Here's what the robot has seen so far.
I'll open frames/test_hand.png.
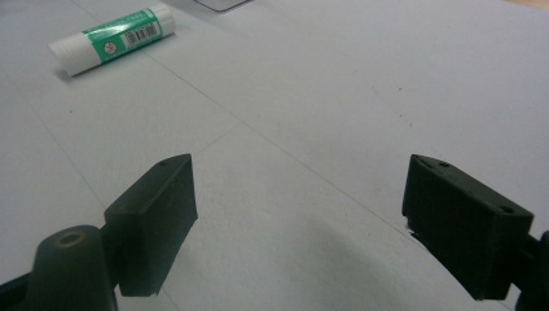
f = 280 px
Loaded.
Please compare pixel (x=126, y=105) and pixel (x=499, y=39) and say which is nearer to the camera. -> pixel (x=126, y=105)
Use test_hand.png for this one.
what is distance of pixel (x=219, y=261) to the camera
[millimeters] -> 129 millimeters
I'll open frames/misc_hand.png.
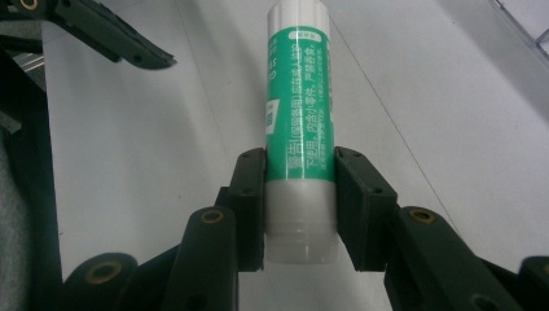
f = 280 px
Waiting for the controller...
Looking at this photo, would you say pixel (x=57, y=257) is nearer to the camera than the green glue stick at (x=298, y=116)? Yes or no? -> no
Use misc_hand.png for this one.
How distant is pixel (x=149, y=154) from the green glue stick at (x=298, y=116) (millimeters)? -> 119 millimeters
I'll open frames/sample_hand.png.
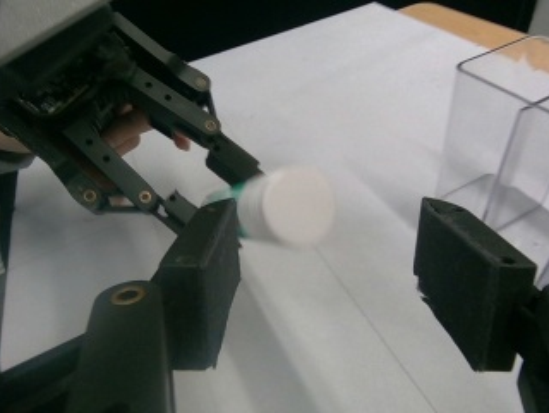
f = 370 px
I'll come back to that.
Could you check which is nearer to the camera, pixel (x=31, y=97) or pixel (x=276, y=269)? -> pixel (x=31, y=97)
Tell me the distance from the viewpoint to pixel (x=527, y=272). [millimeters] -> 68 millimeters
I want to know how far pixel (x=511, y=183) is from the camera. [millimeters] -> 190 millimeters
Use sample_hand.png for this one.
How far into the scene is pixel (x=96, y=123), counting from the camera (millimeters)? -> 178 millimeters
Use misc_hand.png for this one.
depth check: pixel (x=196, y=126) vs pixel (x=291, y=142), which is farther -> pixel (x=196, y=126)
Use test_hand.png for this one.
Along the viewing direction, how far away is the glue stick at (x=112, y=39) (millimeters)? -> 219 millimeters
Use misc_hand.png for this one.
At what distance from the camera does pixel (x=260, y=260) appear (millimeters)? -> 73 millimeters
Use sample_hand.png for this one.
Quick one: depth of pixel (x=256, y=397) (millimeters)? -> 187 millimeters
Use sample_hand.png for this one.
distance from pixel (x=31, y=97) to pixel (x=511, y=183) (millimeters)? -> 228 millimeters
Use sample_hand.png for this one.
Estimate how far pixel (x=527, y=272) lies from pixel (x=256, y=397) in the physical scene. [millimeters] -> 156 millimeters
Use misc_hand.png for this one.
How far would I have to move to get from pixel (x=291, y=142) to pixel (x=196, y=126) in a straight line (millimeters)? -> 103 millimeters
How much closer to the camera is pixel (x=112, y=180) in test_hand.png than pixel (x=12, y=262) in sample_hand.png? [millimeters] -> 128 millimeters
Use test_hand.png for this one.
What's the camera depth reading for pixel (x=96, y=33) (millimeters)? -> 215 millimeters
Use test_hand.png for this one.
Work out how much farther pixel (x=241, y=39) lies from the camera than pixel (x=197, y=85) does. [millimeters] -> 39 millimeters
